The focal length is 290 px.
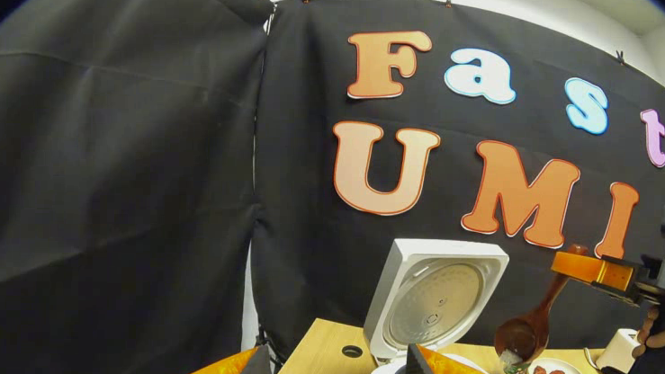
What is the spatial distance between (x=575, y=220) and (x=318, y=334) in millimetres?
905

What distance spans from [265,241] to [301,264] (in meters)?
0.16

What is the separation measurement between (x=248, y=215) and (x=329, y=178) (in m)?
0.32

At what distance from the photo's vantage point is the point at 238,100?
87.1cm

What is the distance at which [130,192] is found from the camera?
1.680 feet

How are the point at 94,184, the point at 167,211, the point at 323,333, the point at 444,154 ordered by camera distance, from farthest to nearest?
1. the point at 444,154
2. the point at 323,333
3. the point at 167,211
4. the point at 94,184

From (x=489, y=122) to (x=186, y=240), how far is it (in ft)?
3.11

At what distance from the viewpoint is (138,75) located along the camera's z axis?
487 mm

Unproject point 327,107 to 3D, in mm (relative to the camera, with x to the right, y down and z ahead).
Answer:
(-19, -308, 944)

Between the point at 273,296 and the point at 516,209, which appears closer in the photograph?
the point at 516,209

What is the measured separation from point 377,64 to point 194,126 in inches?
23.94

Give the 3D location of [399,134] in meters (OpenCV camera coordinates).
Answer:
(0.202, -0.187, 0.851)

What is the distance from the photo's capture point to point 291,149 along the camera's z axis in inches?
38.56

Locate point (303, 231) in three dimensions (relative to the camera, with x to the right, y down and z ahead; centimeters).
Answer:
(-10.1, 17.5, 99.3)

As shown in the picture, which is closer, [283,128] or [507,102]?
[507,102]

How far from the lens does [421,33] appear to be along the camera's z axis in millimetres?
843

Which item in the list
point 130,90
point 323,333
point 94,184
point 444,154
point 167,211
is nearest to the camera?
point 94,184

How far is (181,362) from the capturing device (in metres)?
0.60

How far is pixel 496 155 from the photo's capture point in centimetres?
75.7

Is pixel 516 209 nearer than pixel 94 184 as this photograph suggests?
No

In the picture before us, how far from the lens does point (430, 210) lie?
32.31 inches

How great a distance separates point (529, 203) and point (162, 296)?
3.488 feet

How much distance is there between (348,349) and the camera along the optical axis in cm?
65.3
